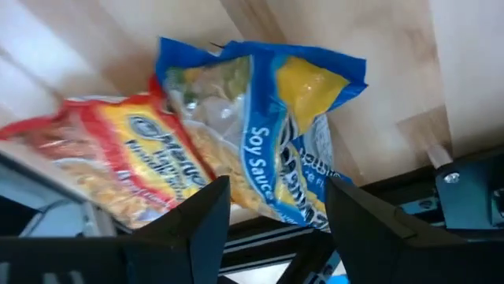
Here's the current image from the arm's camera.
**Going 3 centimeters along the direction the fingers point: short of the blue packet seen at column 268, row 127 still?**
no

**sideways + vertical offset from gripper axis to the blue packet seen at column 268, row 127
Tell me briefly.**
Move 0.5 centimeters to the left and 2.2 centimeters up.

